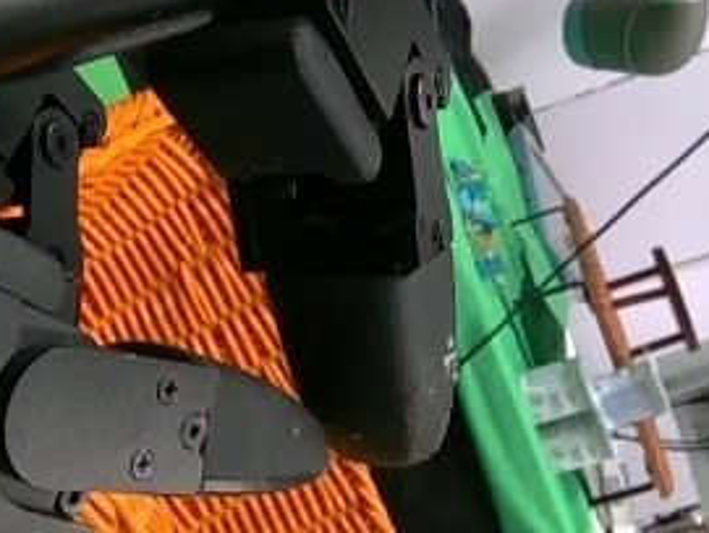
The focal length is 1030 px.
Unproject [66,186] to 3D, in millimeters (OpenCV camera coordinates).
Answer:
(-36, -10, 127)

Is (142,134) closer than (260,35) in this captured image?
No

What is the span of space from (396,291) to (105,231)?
27.6cm

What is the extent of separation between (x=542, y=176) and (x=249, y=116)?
1.631 metres

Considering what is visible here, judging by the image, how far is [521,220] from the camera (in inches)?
50.02

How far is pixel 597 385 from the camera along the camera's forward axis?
944mm

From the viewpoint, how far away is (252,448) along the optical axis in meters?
0.136

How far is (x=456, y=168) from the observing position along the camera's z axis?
970 mm

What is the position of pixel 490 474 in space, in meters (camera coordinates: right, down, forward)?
(0.118, 0.183, 0.909)

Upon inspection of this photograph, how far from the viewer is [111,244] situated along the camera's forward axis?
0.392 meters

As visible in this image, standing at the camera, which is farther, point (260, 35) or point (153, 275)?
point (153, 275)

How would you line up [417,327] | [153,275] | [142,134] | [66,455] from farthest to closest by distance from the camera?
1. [153,275]
2. [142,134]
3. [417,327]
4. [66,455]

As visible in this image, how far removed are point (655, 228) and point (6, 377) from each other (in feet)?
6.373

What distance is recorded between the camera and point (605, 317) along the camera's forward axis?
109.3 cm

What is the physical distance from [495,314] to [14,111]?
2.671 feet

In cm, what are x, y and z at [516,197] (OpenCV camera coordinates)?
(20.4, -8.8, 131.6)

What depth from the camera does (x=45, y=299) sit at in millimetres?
110

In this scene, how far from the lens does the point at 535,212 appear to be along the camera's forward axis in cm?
145.4

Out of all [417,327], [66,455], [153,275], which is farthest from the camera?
[153,275]

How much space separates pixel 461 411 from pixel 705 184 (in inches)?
45.91

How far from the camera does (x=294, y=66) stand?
10.7 centimetres

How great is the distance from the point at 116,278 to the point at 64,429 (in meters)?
0.292
